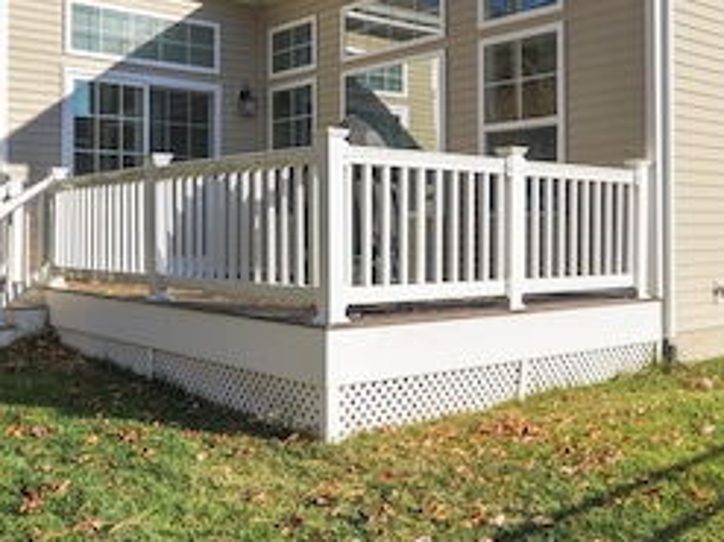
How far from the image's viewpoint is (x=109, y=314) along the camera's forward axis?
7257mm

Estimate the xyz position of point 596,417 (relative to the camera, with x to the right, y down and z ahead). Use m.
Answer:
(1.55, 0.95, 5.78)

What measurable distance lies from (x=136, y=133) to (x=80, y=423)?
5409mm

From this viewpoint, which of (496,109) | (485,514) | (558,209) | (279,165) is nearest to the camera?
(485,514)

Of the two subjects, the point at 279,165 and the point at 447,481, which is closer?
the point at 447,481

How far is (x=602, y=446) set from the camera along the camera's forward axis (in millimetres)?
5111

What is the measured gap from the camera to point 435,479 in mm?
4567

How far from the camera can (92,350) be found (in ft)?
25.0

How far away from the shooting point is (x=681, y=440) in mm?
5276

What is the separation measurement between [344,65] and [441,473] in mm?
6340

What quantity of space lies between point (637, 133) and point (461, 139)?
76.0 inches

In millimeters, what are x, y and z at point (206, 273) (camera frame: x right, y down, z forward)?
(-1158, 0, 6292)

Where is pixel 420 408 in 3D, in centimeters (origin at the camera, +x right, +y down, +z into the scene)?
(38, 89, 573)

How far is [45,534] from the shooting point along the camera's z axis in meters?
3.84

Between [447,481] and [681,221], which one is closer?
[447,481]

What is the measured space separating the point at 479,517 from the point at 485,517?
0.09 feet

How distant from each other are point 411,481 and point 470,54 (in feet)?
17.5

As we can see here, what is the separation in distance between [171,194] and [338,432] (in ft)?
7.97

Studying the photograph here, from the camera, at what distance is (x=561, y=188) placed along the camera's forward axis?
6.61 meters

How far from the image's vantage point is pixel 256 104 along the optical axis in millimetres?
10996

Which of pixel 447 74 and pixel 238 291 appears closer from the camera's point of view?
pixel 238 291

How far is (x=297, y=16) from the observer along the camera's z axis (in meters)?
10.5

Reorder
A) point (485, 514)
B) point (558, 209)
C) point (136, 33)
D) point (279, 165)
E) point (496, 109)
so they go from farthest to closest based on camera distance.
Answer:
point (136, 33) → point (496, 109) → point (558, 209) → point (279, 165) → point (485, 514)
